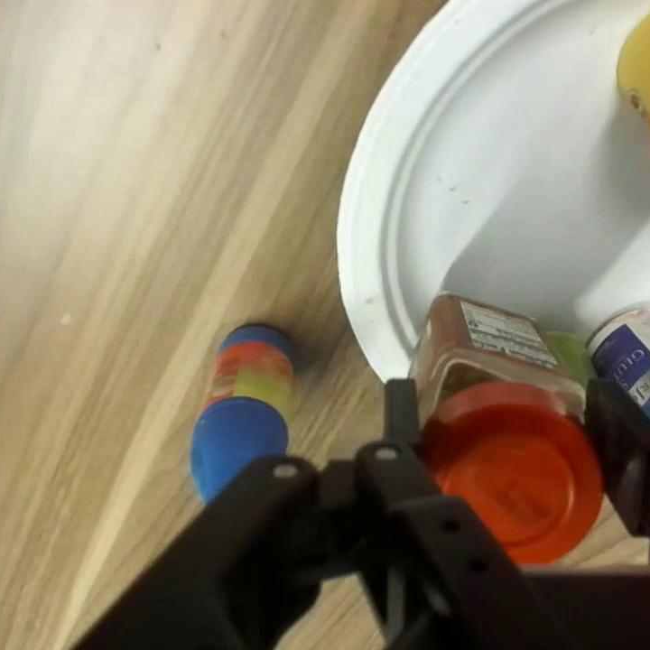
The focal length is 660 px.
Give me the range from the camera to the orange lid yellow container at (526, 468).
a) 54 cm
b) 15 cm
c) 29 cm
b
